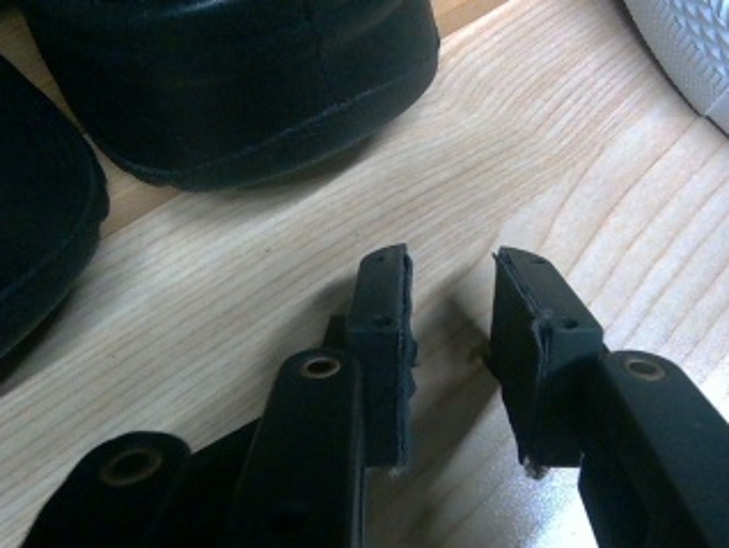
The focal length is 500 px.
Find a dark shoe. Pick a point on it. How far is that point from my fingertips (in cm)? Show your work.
Where the fingertips would meet: pixel (448, 308), depth ≈ 11.4 cm
Dark shoe: pixel (221, 90), depth ≈ 8.5 cm
Forward = object depth - fingertip depth = 8.5 - 11.4 = -2.9 cm
Right of the fingertips ≈ -4.1 cm
Down from the fingertips ≈ -3.9 cm
Straight-line distance = sqrt(forward^2 + right^2 + down^2) = sqrt((-2.9)^2 + (-4.1)^2 + (-3.9)^2) = 6.4 cm
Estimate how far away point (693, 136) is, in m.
0.14
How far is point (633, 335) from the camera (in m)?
0.11
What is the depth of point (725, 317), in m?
0.12
